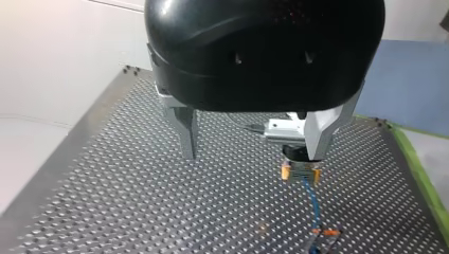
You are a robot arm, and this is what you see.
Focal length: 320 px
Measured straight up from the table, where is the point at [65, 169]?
0.0 cm
